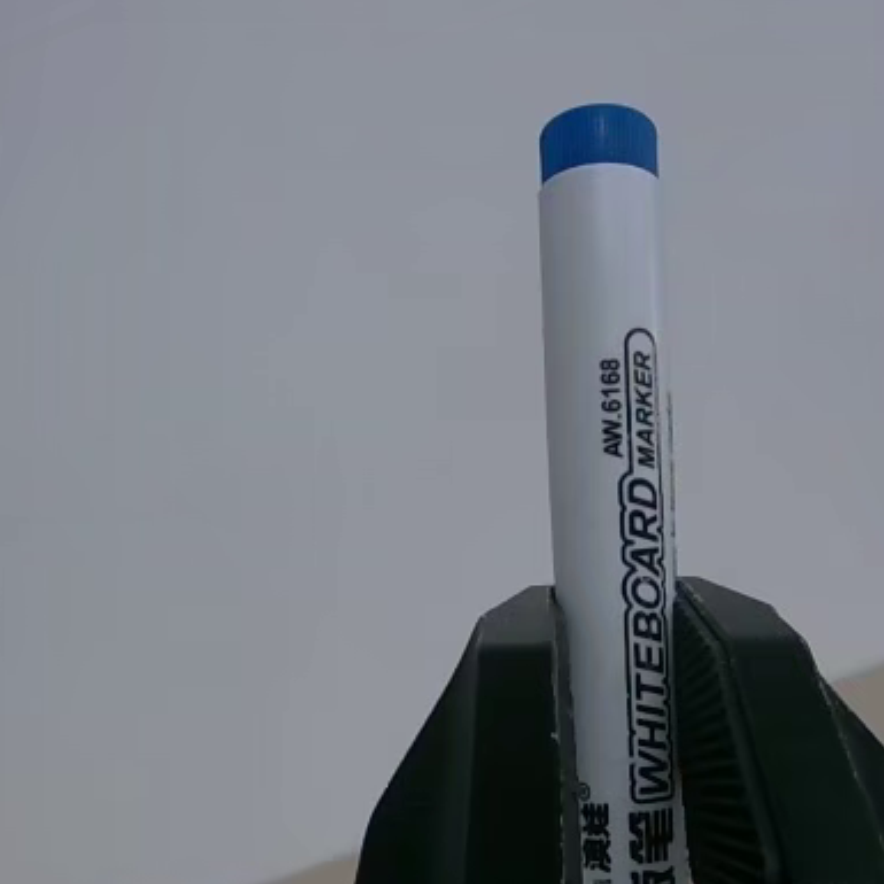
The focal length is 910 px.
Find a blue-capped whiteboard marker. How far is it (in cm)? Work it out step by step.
Pixel: (616, 646)
Endpoints: (557, 598), (676, 591)
Apparent size = sqrt((676 - 557)^2 + (598 - 591)^2) = 119 px
Real size ≈ 1.2 cm
Distance = focal length * real size / apparent size = 910 * 1.2 / 119 = 9.2 cm
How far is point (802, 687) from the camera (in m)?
0.07
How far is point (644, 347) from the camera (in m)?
0.09
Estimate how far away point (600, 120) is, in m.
0.09
